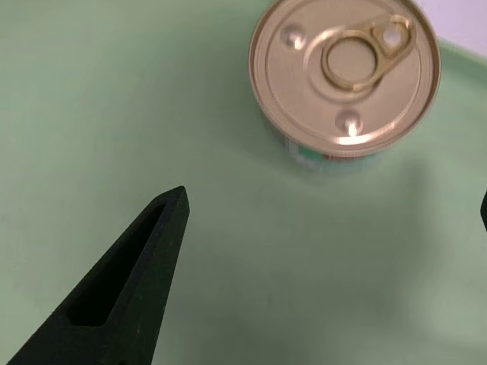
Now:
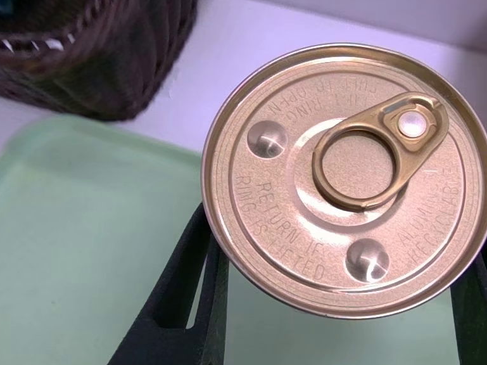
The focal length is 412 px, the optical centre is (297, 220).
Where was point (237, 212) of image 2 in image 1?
moved
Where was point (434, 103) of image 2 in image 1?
moved
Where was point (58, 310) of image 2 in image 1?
[9, 152]
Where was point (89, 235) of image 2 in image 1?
[47, 51]
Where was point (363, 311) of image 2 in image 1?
moved
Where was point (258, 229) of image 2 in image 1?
moved
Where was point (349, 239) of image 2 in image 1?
moved
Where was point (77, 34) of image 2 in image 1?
out of view
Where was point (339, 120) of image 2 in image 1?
moved
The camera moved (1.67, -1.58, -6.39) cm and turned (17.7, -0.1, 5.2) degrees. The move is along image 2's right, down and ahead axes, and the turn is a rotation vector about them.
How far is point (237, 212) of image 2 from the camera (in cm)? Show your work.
Same point in image 1: it moved, so can't triangulate
Estimated depth ≈ 9.5 cm
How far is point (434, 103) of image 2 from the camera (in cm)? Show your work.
Same point in image 1: it moved, so can't triangulate
Estimated depth ≈ 9.8 cm
